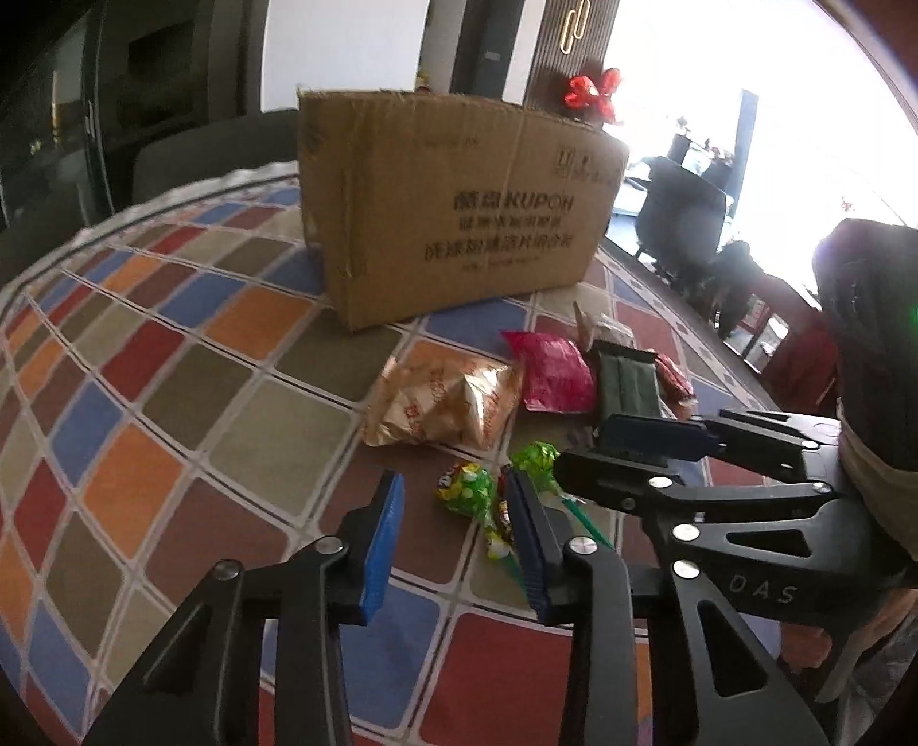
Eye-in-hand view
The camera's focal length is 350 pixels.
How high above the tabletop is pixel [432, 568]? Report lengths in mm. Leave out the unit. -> 0
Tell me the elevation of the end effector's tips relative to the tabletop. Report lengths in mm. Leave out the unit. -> 42
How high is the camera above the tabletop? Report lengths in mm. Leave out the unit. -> 164
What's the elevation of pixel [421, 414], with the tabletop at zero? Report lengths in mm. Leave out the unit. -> 26
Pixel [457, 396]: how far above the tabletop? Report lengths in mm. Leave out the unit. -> 37
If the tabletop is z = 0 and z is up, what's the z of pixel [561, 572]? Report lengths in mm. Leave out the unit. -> 87
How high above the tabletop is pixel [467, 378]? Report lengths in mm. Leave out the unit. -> 44
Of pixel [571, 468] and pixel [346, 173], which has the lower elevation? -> pixel [571, 468]
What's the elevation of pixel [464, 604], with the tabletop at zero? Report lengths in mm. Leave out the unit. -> 0
